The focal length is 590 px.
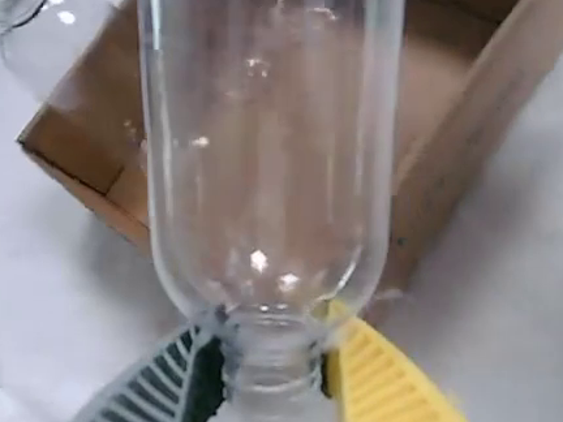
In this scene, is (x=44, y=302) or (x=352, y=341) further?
(x=44, y=302)

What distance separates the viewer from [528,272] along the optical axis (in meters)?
0.21

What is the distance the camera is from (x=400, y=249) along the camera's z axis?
0.664ft

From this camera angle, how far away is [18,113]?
0.36 m

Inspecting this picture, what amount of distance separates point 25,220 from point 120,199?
69 mm

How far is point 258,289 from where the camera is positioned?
117 millimetres

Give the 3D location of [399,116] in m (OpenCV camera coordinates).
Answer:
(0.051, -0.041, 0.257)

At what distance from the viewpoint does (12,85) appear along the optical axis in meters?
0.38

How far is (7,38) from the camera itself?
0.20 m

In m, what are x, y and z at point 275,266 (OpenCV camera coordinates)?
(-0.001, 0.011, 0.118)

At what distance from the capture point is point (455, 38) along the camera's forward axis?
0.26 m

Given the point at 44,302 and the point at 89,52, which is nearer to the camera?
the point at 89,52

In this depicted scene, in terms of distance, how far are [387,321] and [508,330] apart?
4.2 cm

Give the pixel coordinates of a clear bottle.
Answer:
(265, 120)

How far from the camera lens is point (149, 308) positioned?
0.861ft

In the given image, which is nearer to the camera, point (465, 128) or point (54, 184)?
point (465, 128)

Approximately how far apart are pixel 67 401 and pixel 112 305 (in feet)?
0.15

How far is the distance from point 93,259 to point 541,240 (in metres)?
0.20
